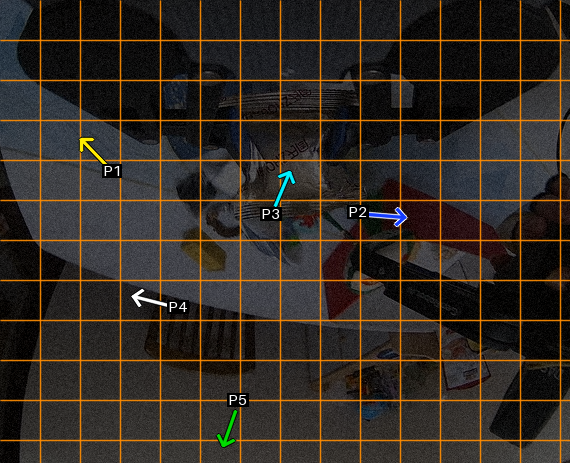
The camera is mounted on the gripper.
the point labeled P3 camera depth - 13.9 centimeters.
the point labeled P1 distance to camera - 27.9 centimeters.
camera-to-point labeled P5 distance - 85.6 centimeters.
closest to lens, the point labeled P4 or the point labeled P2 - The point labeled P2.
